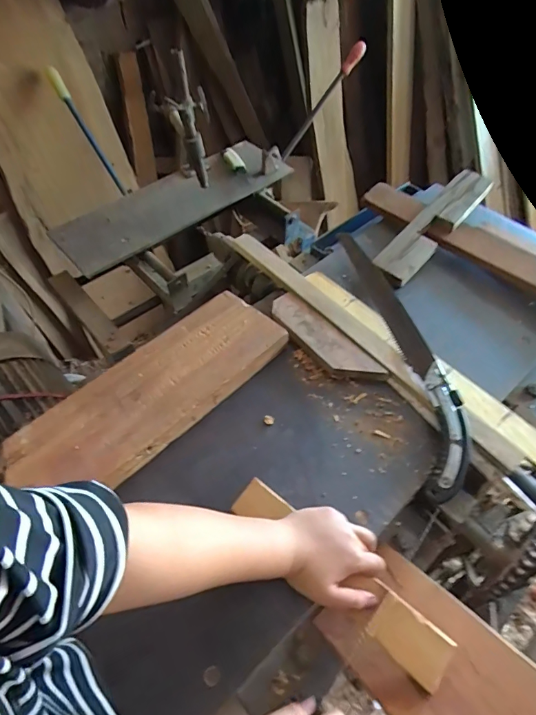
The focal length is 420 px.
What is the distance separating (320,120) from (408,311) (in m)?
0.865

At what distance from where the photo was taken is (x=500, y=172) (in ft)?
5.304

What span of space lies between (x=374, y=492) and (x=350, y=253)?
1.467 feet

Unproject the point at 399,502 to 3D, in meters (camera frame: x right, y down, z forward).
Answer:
(0.172, 0.190, 0.545)

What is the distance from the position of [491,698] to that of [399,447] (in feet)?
0.910

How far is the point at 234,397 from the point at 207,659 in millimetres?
329

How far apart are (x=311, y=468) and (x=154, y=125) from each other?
127.4 centimetres

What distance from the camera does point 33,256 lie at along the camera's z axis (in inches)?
49.83

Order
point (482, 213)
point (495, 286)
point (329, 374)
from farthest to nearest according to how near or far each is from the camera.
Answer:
point (482, 213) → point (495, 286) → point (329, 374)

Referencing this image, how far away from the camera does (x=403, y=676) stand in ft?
1.398

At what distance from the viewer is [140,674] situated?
446mm

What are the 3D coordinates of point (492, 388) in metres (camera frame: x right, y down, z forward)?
(0.352, 0.048, 0.652)

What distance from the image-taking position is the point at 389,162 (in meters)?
1.673

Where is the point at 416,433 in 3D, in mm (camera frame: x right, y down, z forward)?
(213, 109, 597)

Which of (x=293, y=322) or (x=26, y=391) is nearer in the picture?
(x=293, y=322)

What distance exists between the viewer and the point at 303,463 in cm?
57.5

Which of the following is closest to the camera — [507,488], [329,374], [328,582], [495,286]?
[328,582]

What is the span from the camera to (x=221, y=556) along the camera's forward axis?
35.7 centimetres

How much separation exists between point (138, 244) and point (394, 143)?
1231 mm

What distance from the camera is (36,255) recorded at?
126.0 cm

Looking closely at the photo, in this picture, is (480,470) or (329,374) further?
(329,374)

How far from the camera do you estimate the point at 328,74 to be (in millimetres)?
1348

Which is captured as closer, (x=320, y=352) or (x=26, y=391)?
(x=320, y=352)
